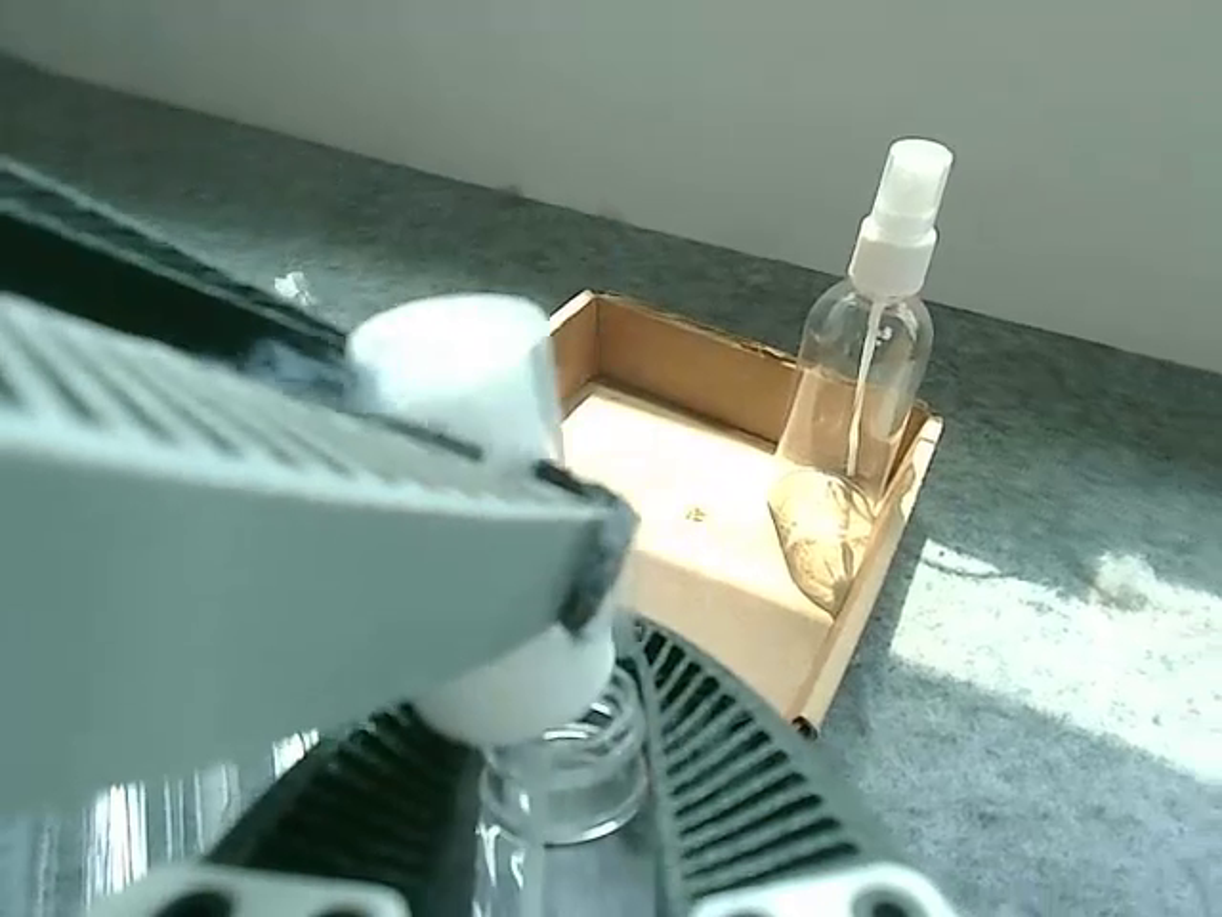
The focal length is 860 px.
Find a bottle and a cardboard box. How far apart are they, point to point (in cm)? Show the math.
Bottle: at (867, 335), depth ~ 27.1 cm
Cardboard box: at (676, 405), depth ~ 37.1 cm
Difference across the image ~ 5.7 cm
Depth difference = 37.1 - 27.1 = 10.0 cm
Total distance = sqrt(difference across the image**2 + depth difference**2) = sqrt(5.7**2 + 10.0**2) = 11.5 cm
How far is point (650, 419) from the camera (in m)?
0.36
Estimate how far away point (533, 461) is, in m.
0.10
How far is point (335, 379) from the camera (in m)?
0.09
